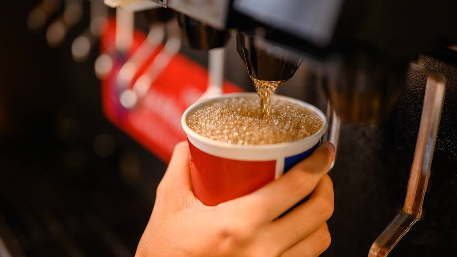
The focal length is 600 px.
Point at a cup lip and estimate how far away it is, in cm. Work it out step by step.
Pixel: (251, 147)
Edge pixels: (181, 122), (327, 125)
Span in pixels = √((327 − 181)² + (125 − 122)²) = 146 px
Actual span ≈ 9.2 cm
Distance from the camera = focal length × actual span ÷ span in pixels = 600 × 9.2 ÷ 146 = 37.8 cm
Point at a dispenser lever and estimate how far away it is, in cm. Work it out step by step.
Pixel: (416, 169)
Edge pixels: (386, 255), (442, 76)
Span in pixels = √((442 − 386)² + (255 − 76)²) = 188 px
Actual span ≈ 11.6 cm
Distance from the camera = focal length × actual span ÷ span in pixels = 600 × 11.6 ÷ 188 = 37.0 cm
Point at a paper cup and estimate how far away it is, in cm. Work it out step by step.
Pixel: (241, 161)
Edge pixels: (190, 170), (325, 131)
Span in pixels = √((325 − 190)² + (170 − 131)²) = 141 px
Actual span ≈ 8.7 cm
Distance from the camera = focal length × actual span ÷ span in pixels = 600 × 8.7 ÷ 141 = 37.0 cm
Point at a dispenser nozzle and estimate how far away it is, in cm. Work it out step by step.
Pixel: (265, 59)
Edge pixels: (236, 43), (293, 74)
Span in pixels = √((293 − 236)² + (74 − 43)²) = 65 px
Actual span ≈ 3.9 cm
Distance from the camera = focal length × actual span ÷ span in pixels = 600 × 3.9 ÷ 65 = 36.0 cm
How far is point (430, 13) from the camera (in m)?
0.30
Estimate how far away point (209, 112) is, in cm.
41.6
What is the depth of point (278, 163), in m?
0.37
